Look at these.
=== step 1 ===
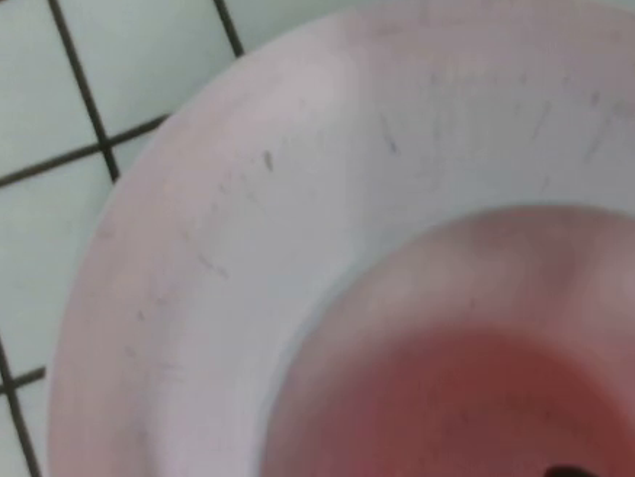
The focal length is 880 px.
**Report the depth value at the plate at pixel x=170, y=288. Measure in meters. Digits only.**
0.239

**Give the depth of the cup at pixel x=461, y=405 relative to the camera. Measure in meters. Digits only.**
0.230

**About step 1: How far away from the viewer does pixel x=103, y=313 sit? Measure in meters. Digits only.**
0.236

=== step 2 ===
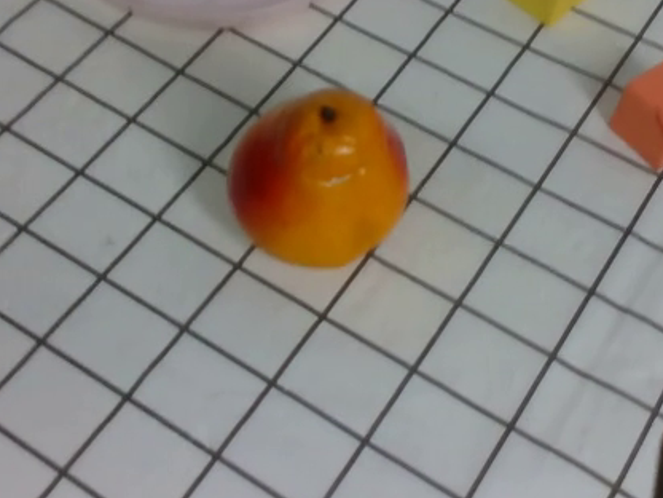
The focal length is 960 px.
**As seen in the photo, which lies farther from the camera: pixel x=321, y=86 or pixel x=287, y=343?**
pixel x=321, y=86

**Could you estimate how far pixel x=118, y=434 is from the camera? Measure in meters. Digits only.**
0.418

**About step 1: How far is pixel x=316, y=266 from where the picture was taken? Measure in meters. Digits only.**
0.243

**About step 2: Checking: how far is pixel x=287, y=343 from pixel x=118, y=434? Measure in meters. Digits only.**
0.083

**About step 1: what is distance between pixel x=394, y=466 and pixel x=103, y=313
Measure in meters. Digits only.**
0.087

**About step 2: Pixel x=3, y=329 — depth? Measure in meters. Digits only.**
0.442

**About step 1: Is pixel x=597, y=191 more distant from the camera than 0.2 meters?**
yes

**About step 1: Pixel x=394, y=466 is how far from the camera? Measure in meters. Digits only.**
0.229

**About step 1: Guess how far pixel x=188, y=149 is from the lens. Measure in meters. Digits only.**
0.243

